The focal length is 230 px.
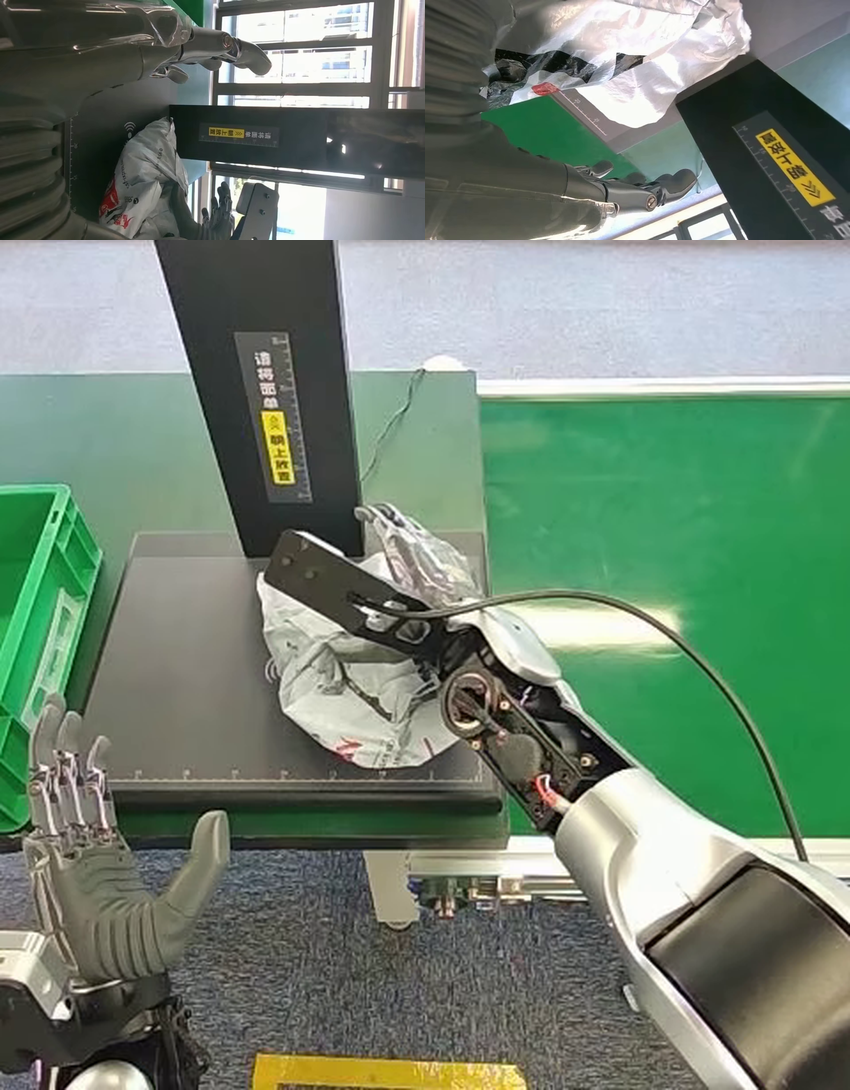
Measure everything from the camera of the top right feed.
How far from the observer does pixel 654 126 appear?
41.1cm

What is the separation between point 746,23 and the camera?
0.949 ft
